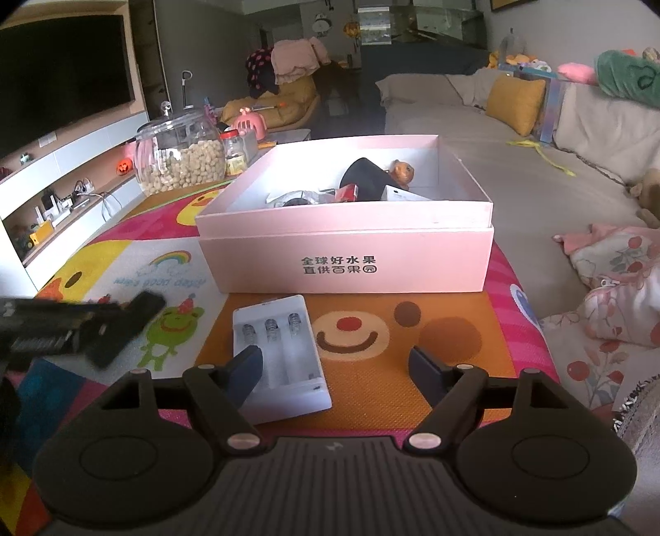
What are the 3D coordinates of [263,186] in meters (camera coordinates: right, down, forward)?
(-0.074, -0.096, 0.307)

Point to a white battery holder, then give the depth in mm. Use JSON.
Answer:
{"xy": [281, 355], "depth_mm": 160}

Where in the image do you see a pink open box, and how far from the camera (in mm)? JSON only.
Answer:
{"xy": [347, 256], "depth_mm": 199}

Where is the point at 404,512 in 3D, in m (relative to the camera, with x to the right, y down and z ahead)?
(0.011, 0.037, 0.037)

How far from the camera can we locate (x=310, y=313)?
20.8 cm

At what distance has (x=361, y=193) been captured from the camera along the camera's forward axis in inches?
11.27

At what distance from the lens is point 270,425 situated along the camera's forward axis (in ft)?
0.467

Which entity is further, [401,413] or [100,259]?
[100,259]

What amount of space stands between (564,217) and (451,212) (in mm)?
412

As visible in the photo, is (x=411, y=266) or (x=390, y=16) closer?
(x=411, y=266)

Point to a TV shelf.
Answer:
(51, 177)

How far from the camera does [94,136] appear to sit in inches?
64.97

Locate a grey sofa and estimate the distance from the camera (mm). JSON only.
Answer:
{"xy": [487, 124], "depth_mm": 1062}

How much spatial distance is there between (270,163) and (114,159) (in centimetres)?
273.1

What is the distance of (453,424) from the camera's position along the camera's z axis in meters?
0.061

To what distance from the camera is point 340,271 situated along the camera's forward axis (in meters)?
0.207

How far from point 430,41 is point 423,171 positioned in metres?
2.304

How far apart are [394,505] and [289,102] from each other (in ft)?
7.871

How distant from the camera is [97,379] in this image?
0.169 metres

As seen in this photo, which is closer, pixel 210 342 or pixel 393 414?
pixel 393 414

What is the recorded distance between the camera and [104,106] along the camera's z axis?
5.621 ft
